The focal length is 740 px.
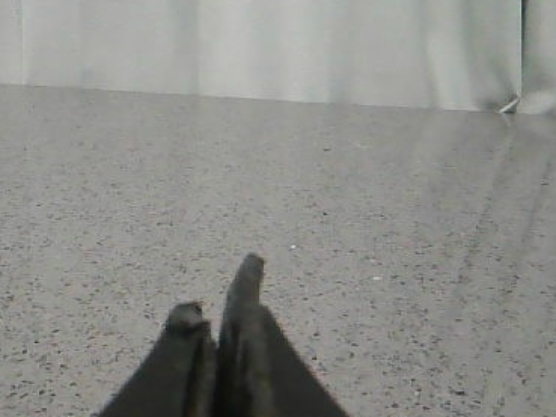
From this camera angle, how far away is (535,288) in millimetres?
398

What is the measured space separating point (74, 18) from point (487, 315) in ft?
1.79

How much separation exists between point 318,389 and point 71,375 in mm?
214

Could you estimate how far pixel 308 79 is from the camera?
78.6 centimetres

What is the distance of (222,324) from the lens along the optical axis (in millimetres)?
128

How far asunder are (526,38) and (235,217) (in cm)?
46.3

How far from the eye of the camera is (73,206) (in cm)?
45.2

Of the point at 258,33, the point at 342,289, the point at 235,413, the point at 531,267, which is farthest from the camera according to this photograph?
the point at 258,33

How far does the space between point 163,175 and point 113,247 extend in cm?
13.4

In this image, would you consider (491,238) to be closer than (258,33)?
Yes

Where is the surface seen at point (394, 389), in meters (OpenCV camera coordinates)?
(0.045, 0.071, 0.298)

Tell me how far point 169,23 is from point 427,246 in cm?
42.7

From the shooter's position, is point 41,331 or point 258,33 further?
point 258,33

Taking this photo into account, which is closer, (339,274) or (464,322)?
(464,322)

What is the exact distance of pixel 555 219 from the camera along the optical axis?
50.1 cm

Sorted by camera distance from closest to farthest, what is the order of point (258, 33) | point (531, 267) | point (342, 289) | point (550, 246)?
1. point (342, 289)
2. point (531, 267)
3. point (550, 246)
4. point (258, 33)

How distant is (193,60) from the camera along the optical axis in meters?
0.77

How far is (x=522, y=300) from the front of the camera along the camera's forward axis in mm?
383

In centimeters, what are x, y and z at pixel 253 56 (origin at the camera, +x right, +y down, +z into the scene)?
(-2.5, -16.0, 77.3)

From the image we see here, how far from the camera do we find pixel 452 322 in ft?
1.16

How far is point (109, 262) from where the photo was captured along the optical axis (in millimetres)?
383

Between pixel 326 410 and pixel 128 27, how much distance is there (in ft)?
2.33

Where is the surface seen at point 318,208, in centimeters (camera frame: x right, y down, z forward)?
(2.6, 0.0, 48.4)
